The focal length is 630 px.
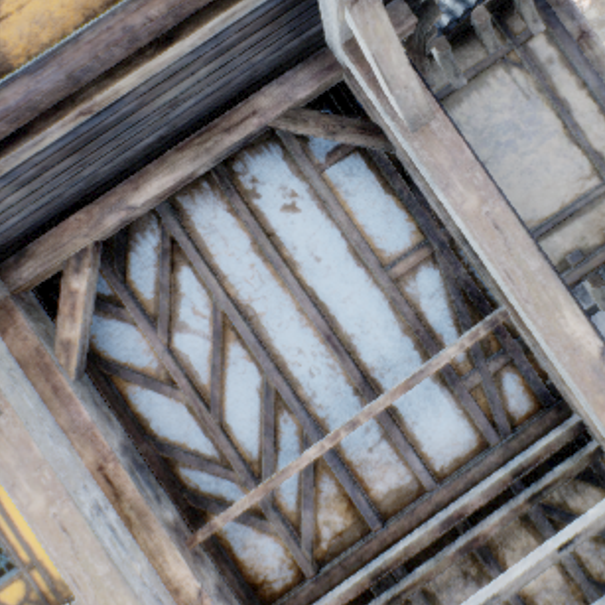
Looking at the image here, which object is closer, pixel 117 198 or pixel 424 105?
pixel 424 105

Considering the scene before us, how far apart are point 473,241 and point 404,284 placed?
1.04 m

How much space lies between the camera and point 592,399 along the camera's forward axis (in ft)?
11.0

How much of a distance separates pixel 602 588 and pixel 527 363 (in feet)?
5.14

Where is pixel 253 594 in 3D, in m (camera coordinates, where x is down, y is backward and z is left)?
(1.87, -4.71, 0.29)

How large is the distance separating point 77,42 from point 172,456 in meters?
2.97

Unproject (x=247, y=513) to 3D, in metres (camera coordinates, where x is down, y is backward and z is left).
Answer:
(1.35, -4.62, 0.33)

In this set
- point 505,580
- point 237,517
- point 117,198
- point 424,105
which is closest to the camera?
point 424,105

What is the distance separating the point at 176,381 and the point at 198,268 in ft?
2.49

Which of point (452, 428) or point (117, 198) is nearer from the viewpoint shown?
point (117, 198)

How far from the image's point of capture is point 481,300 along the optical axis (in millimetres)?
4269

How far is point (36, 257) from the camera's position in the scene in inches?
163

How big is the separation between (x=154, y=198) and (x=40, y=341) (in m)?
1.12

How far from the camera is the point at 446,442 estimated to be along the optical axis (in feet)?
14.6

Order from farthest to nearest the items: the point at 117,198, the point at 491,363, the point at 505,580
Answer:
the point at 491,363 > the point at 117,198 > the point at 505,580

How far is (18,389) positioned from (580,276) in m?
5.26

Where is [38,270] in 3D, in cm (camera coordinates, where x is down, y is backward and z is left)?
(-23, -415, 161)

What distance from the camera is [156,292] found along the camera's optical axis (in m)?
4.50

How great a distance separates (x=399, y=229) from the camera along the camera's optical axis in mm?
4292

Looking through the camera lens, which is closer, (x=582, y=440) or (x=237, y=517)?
(x=582, y=440)

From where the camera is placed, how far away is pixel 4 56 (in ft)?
8.12

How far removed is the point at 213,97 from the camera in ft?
11.8

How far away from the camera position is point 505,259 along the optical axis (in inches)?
130
